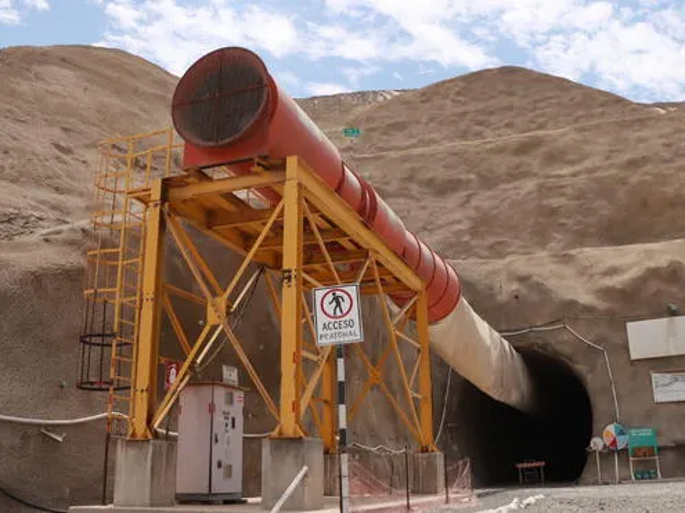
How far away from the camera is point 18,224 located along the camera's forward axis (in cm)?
1624

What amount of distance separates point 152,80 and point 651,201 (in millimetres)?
26900

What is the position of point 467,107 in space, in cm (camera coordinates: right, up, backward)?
(770, 924, -4671)

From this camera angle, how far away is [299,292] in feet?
34.2

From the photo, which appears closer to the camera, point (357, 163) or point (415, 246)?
point (415, 246)

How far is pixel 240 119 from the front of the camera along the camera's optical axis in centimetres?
1081

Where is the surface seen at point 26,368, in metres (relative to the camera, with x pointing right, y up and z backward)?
(-4.97, -1.77, -12.21)

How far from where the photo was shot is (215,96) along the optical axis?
11.1m

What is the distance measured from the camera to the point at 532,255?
1154 inches

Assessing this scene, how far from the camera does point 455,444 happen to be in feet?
88.4

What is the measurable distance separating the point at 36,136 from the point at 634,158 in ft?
81.1

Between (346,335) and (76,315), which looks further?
(76,315)

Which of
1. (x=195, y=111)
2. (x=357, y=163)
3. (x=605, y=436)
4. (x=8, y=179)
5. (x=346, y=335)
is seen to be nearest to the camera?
(x=346, y=335)

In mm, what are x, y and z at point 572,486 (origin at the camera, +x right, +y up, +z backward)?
(7113, -7114, -23263)

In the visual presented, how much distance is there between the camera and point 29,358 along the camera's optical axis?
12.3m

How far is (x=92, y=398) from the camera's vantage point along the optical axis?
12.9 meters

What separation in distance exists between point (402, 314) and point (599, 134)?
24.6m

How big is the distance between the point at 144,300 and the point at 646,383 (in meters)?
18.9

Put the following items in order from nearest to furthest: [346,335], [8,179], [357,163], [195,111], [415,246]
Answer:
[346,335] < [195,111] < [415,246] < [8,179] < [357,163]

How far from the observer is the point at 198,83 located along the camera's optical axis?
1129 cm

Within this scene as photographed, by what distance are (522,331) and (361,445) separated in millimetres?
10159

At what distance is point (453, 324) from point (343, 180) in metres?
7.61

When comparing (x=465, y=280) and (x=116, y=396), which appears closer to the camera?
(x=116, y=396)
